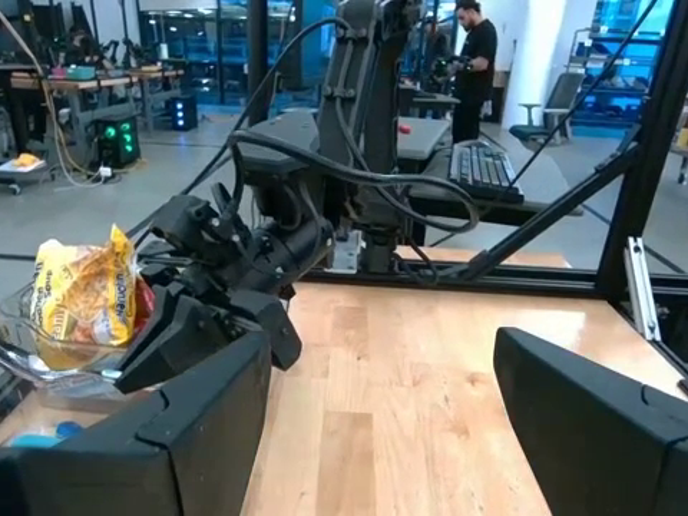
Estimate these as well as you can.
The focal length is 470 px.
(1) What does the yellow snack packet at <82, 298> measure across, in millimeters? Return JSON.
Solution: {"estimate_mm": 97}
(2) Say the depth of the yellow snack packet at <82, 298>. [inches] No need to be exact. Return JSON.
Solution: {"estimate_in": 17}
